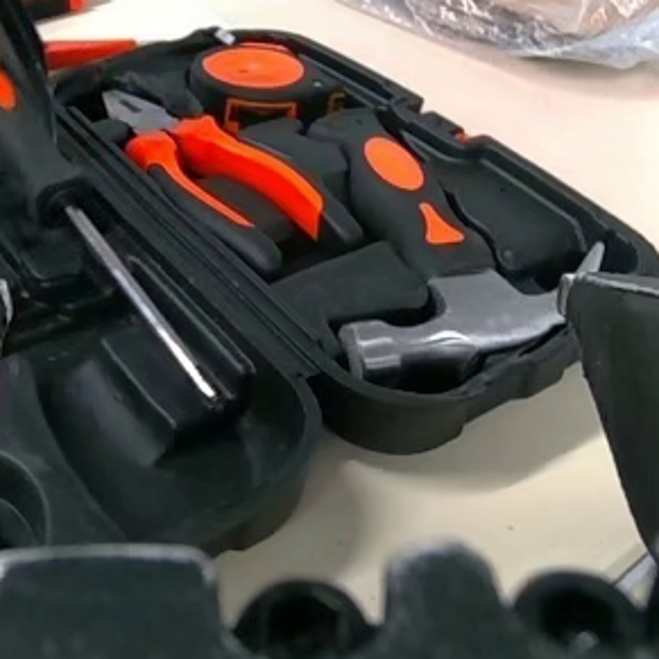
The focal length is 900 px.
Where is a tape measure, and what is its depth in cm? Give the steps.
Position in the image: (254, 82)
Edges: (194, 91), (327, 78)
Apparent size = √((327 - 194)² + (91 - 78)²) = 134 px
Real size ≈ 6.0 cm
Distance = focal length · real size / apparent size = 900 · 6.0 / 134 = 40.3 cm
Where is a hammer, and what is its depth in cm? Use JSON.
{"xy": [488, 315], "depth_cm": 28.1}
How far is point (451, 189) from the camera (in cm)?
34.5
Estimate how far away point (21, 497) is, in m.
0.228
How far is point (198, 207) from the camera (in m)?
0.316
